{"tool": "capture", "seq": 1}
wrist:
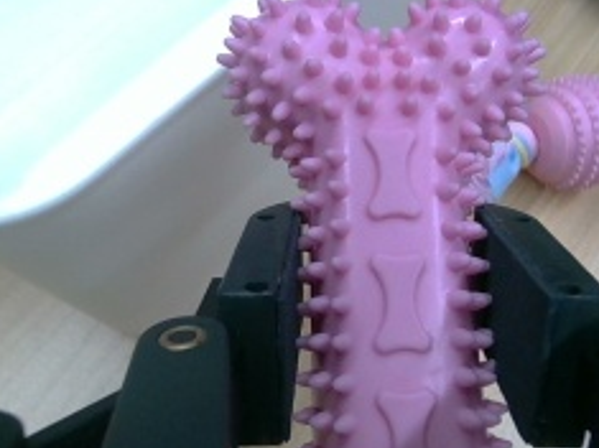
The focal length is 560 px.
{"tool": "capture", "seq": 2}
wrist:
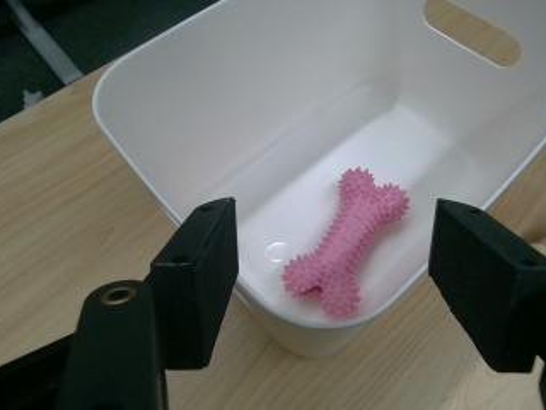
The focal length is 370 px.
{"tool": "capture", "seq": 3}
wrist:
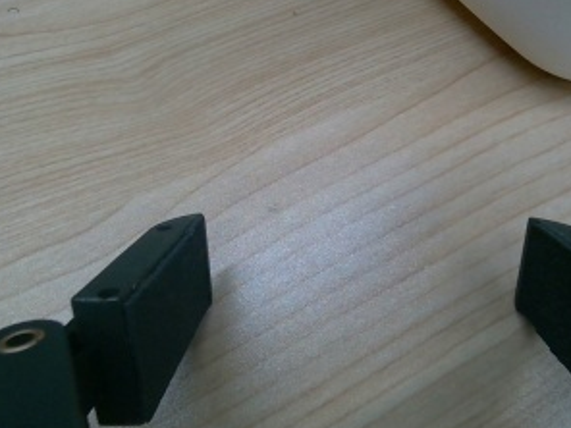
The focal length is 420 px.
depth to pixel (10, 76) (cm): 14.6
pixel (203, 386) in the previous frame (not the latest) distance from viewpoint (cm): 25.5
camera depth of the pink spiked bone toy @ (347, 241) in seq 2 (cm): 26.2
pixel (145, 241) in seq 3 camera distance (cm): 8.1
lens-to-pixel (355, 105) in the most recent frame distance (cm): 13.2
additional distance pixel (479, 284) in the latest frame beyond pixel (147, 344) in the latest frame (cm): 3.3
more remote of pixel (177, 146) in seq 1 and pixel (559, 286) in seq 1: pixel (177, 146) in seq 1
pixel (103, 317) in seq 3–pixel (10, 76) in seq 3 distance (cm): 12.0
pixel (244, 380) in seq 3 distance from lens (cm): 9.5
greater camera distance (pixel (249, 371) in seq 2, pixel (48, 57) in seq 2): pixel (48, 57) in seq 2
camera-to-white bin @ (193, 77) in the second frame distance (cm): 23.9
